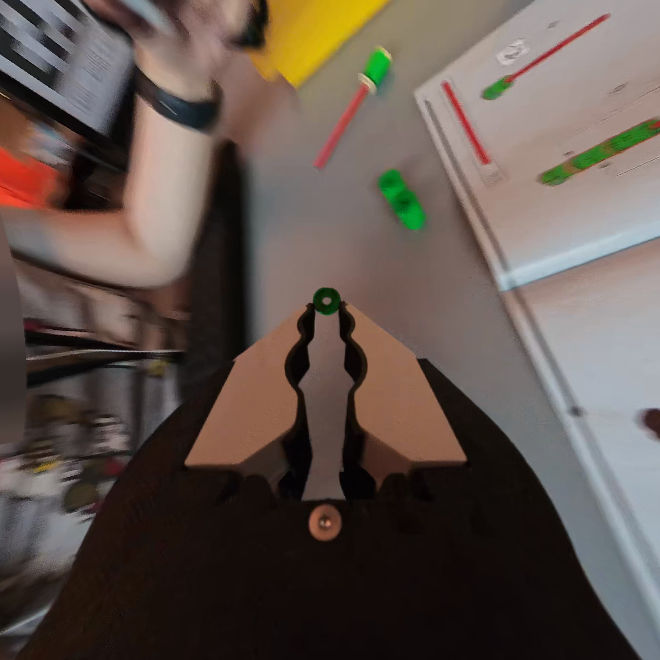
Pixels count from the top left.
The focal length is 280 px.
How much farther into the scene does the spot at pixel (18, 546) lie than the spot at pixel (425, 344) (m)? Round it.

0.05 meters.

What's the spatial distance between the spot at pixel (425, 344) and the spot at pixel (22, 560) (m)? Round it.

0.36 meters.

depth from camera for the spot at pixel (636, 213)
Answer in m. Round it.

0.13 meters.

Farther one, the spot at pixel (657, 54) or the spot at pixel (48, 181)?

The spot at pixel (48, 181).

